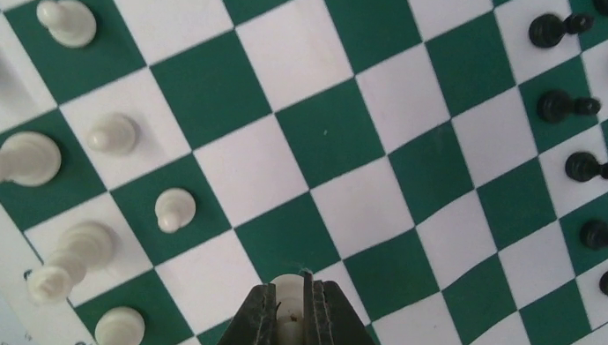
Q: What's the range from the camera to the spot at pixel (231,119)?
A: 154 mm
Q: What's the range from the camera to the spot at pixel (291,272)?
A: 170 mm
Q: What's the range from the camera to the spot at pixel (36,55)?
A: 134 mm
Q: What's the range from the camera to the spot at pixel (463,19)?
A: 169 mm
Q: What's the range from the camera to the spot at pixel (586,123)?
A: 192 mm
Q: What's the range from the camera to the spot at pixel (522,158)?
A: 187 mm
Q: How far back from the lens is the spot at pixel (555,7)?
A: 178 mm
